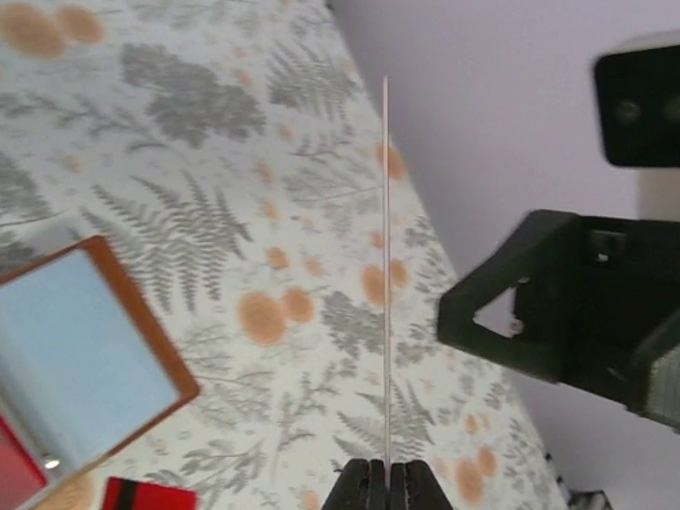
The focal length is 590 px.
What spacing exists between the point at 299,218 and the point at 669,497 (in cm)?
53.4

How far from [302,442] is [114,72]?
291mm

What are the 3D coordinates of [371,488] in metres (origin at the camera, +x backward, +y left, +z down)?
(-0.081, -0.005, 0.033)

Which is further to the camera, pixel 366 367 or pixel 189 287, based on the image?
pixel 366 367

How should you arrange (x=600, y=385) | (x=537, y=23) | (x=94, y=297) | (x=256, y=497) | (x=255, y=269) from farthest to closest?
(x=537, y=23) > (x=255, y=269) > (x=256, y=497) > (x=94, y=297) > (x=600, y=385)

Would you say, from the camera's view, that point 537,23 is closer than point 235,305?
No

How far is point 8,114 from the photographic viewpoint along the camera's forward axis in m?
0.36

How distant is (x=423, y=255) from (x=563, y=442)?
0.31m

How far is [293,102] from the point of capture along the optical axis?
56.9 cm

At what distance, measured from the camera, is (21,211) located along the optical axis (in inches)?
13.28

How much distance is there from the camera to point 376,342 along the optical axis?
507mm

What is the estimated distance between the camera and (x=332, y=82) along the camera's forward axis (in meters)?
0.64

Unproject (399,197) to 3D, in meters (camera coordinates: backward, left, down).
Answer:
(-0.646, -0.066, -0.062)

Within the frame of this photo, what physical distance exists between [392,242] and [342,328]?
138 mm

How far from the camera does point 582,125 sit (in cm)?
62.8

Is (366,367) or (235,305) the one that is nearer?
(235,305)

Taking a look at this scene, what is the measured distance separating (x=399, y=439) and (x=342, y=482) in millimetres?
416

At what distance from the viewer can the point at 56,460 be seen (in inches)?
11.18

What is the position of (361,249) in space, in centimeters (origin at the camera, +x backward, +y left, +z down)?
(-54.5, -2.0, -0.5)

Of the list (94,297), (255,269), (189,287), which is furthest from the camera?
(255,269)

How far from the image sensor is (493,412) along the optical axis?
0.59 metres

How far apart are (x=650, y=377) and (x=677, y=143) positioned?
0.10 metres

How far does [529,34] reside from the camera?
0.64 meters
